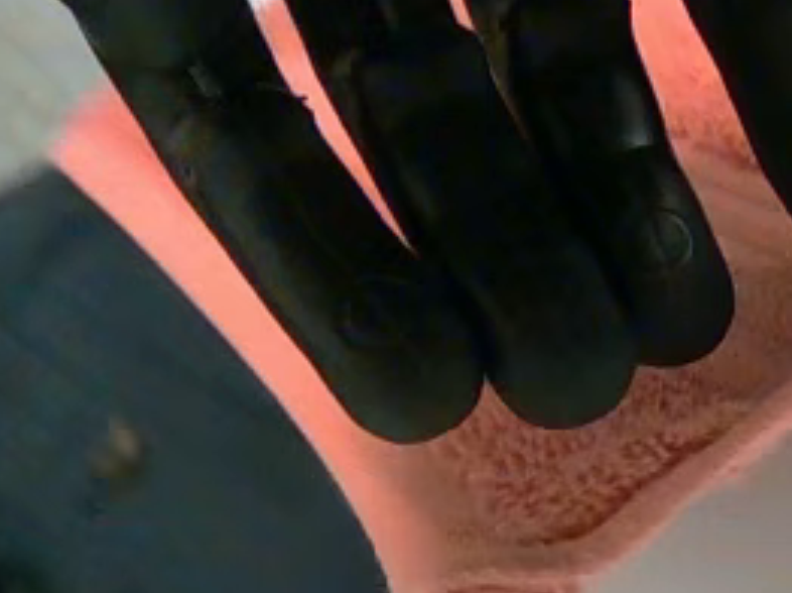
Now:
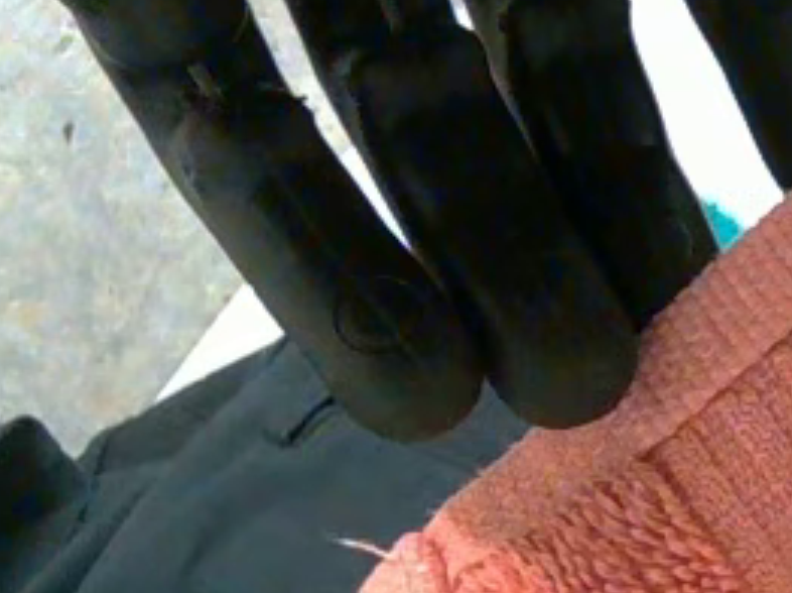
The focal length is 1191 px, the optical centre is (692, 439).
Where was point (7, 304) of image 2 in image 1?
out of view
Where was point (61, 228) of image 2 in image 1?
out of view
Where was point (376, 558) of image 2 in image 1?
hidden
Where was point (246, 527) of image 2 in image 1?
[91, 236]
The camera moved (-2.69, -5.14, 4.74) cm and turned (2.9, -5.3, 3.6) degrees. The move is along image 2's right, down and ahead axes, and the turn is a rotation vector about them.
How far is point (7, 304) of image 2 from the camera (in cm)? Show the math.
Match in image 1: out of view, so can't triangulate
Depth by eye ≈ 52.8 cm
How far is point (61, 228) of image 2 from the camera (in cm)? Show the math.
Match in image 1: out of view, so can't triangulate
Depth by eye ≈ 53.1 cm
